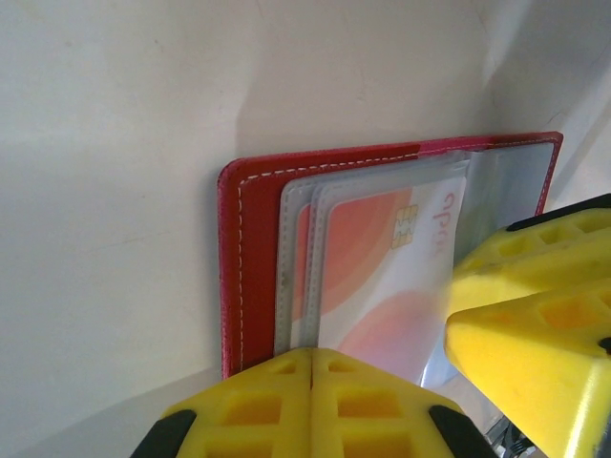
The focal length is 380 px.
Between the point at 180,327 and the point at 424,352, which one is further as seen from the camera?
the point at 424,352

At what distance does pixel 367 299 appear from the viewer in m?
0.097

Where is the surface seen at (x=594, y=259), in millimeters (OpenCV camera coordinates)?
(81, 9, 104)

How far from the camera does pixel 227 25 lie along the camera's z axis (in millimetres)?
61

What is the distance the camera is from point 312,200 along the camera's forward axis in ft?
0.251

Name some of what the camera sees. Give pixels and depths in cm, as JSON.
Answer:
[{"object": "open card holder", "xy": [233, 267], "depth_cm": 7.2}]

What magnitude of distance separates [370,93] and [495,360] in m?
0.071

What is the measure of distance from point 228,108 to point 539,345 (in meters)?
0.081

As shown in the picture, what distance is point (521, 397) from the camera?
0.088 metres

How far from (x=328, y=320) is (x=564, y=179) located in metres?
0.174

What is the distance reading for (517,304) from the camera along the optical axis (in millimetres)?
94

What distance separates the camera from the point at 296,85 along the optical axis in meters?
0.073

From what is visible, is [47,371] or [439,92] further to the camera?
[439,92]

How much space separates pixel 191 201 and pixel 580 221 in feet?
0.389

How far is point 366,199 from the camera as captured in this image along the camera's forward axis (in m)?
0.086

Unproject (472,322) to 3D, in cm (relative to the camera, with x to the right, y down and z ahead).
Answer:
(4.3, 2.4, 9.6)

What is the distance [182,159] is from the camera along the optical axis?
64mm

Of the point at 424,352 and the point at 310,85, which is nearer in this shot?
the point at 310,85
